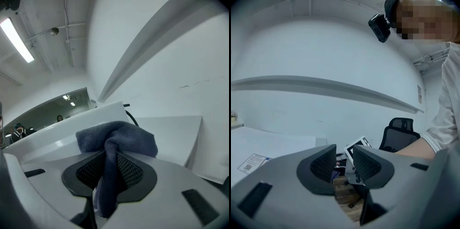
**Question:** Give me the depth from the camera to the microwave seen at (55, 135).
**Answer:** 11.2 cm

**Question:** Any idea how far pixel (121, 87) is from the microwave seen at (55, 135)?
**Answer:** 114.9 cm

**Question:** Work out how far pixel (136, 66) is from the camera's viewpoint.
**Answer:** 69.1 cm

